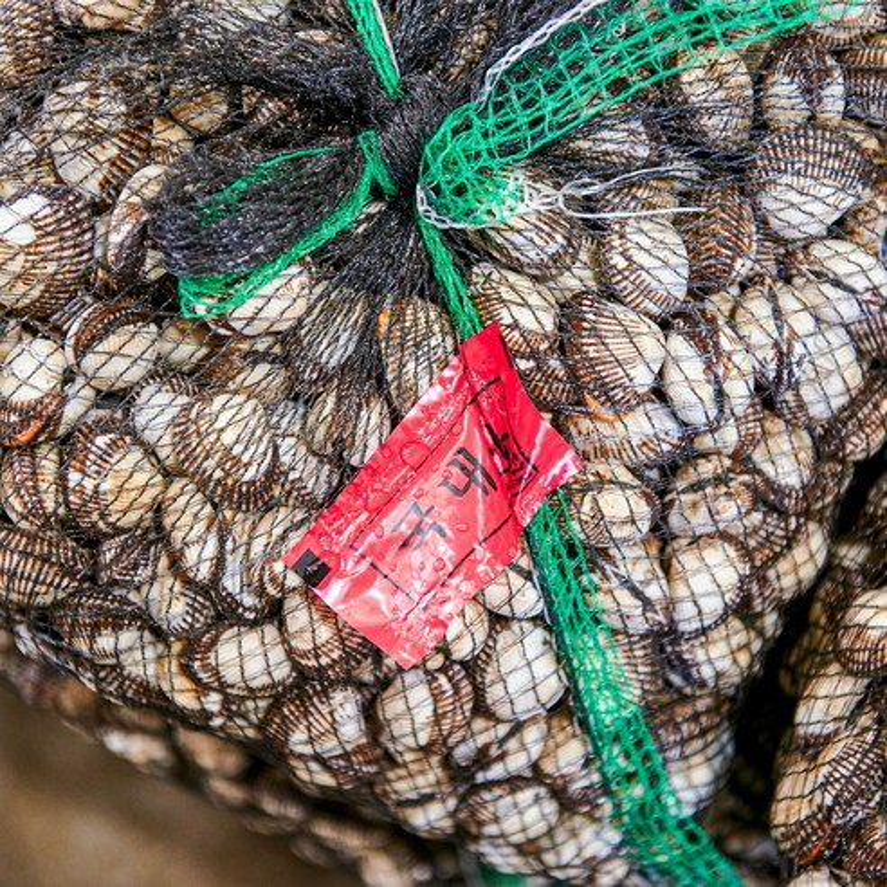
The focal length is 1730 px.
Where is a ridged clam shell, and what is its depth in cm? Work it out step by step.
Pixel: (808, 181)
Opposite edges: (758, 204), (864, 154)
Size in the image = √((864 - 758)² + (204 - 154)²) = 117 px
True size ≈ 3.5 cm
Distance from the camera = focal length × true size / size in the image = 1730 × 3.5 / 117 = 51.8 cm
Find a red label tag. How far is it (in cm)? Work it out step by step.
Pixel: (435, 503)
Opposite edges: (356, 626), (518, 377)
Size in the image = √((518 - 356)² + (626 - 377)²) = 297 px
True size ≈ 8.4 cm
Distance from the camera = focal length × true size / size in the image = 1730 × 8.4 / 297 = 48.9 cm
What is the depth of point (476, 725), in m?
0.510
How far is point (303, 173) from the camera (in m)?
0.488
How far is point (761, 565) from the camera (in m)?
0.520
